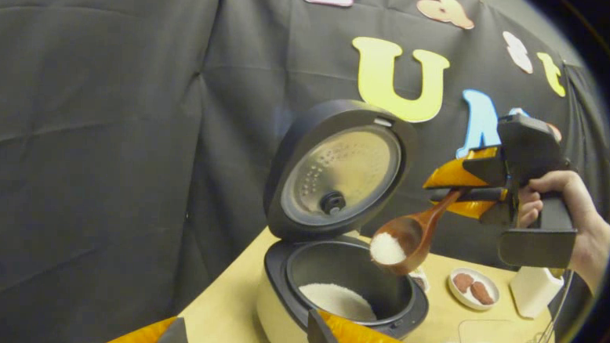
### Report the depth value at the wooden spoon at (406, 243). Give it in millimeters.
282

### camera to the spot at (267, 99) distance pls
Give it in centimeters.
83.1

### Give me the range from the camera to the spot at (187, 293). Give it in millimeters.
885

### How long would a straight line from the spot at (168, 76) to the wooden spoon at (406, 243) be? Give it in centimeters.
78.8

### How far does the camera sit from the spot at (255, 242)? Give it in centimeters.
67.1

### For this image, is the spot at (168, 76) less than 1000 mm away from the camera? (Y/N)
Y

